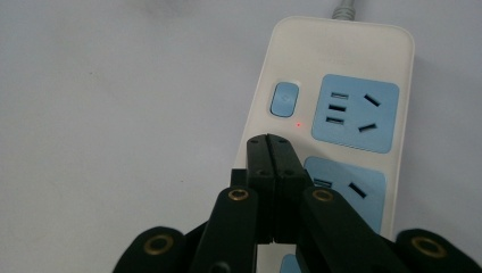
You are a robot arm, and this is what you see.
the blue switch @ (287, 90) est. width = 1.1 centimetres
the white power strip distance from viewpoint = 11.5 centimetres
